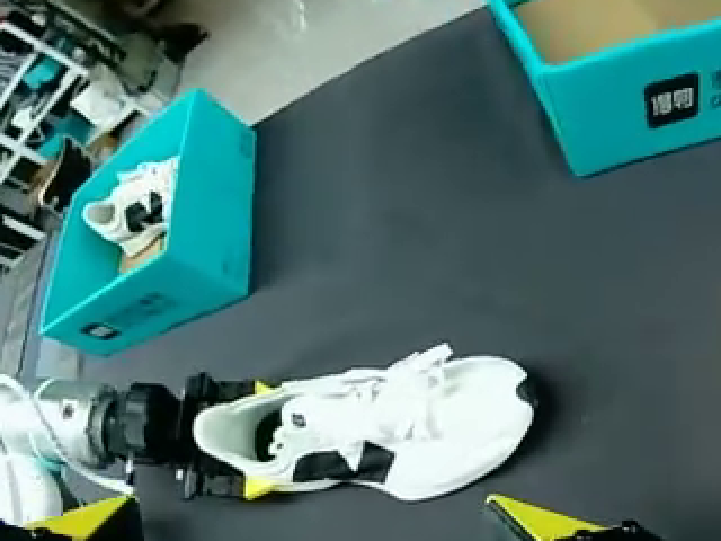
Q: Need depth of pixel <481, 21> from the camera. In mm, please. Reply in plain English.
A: It's about 573 mm away.
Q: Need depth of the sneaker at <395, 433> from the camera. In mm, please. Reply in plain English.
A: It's about 341 mm away.
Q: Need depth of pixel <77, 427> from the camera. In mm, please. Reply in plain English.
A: It's about 399 mm away.
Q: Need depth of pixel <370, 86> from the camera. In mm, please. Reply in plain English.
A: It's about 634 mm away.
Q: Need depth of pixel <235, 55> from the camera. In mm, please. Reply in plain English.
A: It's about 2781 mm away.
